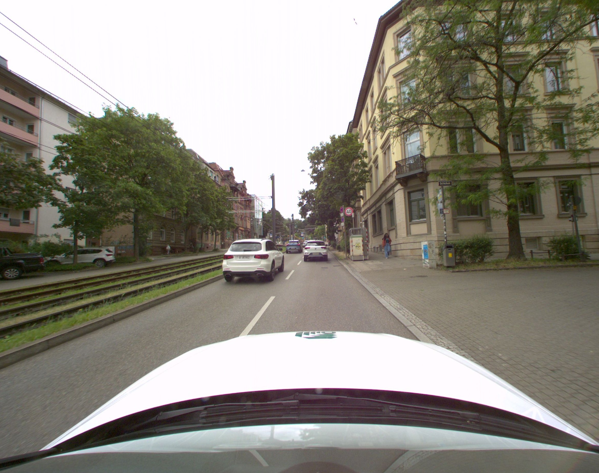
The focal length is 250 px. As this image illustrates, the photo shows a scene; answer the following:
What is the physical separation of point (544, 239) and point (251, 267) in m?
15.9

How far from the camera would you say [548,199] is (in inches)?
524

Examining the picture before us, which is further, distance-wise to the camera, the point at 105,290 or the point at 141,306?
the point at 105,290

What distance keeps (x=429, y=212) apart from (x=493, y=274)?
6.39 meters

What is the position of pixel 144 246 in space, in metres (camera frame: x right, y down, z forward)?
(-15.30, 0.95, 25.75)

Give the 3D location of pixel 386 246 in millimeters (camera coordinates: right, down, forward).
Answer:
(5717, 659, 15990)

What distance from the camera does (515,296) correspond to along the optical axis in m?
5.30

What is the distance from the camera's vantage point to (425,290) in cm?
664

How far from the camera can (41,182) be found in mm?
18050

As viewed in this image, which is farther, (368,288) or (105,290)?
(105,290)

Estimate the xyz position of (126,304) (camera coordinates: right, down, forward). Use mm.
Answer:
(-3933, 1541, 5946)

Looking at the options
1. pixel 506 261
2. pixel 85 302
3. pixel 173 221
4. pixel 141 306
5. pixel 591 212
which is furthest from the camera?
pixel 173 221

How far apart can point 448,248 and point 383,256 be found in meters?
8.46

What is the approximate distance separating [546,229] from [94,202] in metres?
28.9

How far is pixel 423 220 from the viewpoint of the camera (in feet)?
47.3

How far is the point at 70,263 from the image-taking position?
19979mm

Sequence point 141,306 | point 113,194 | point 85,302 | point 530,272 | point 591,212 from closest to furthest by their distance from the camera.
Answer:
point 141,306
point 85,302
point 530,272
point 591,212
point 113,194

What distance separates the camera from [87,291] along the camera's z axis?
862 centimetres

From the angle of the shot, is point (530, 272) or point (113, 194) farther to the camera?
point (113, 194)

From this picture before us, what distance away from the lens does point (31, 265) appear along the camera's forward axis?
1541cm

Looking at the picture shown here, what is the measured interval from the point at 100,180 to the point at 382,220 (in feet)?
69.5

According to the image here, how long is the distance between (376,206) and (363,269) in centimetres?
1097

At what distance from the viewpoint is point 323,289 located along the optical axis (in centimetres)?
775
